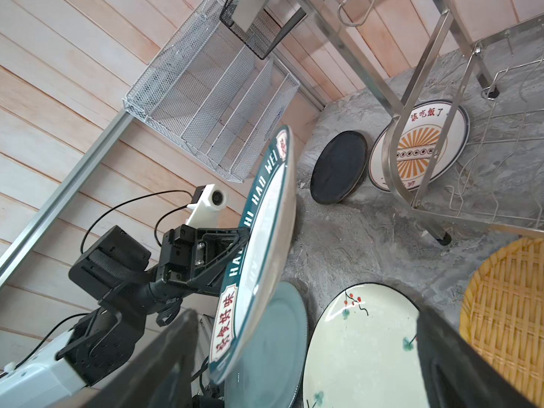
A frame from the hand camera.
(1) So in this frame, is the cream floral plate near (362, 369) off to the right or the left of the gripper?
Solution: right
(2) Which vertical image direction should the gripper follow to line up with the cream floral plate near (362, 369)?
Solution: down
